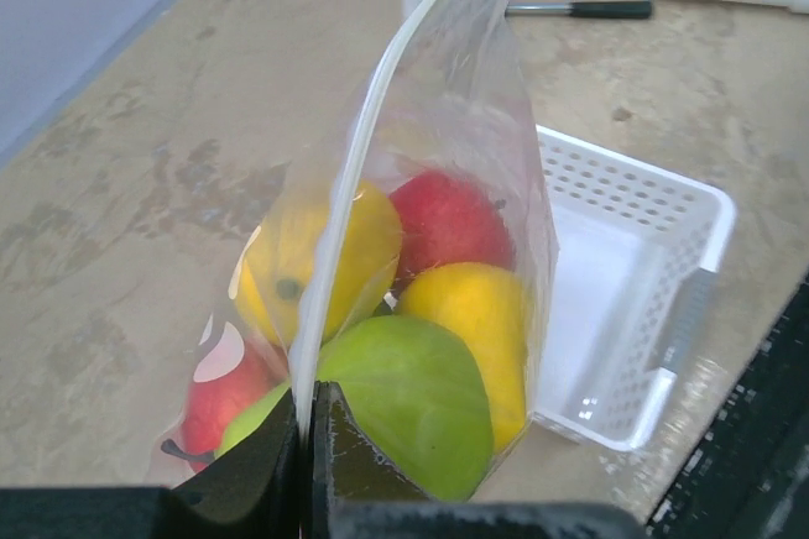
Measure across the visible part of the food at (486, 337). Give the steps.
Physical size: about 5.8 cm
Edge pixels: (436, 267), (525, 391)
Size in the image = sqrt((525 - 436)^2 + (391 - 267)^2) = 153 px
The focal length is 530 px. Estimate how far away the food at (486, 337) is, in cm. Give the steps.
Depth = focal length * physical size / size in the image = 530 * 5.8 / 153 = 20.1 cm
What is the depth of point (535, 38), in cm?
54.7
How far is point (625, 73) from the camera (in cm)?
52.1
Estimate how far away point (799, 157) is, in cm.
47.1
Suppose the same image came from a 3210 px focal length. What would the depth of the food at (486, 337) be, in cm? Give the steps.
Depth = focal length * physical size / size in the image = 3210 * 5.8 / 153 = 121.7 cm
